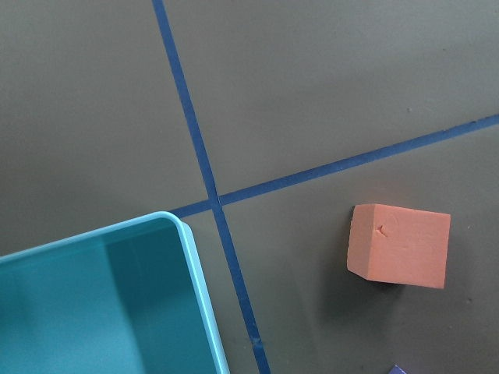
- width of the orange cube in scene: 0.08m
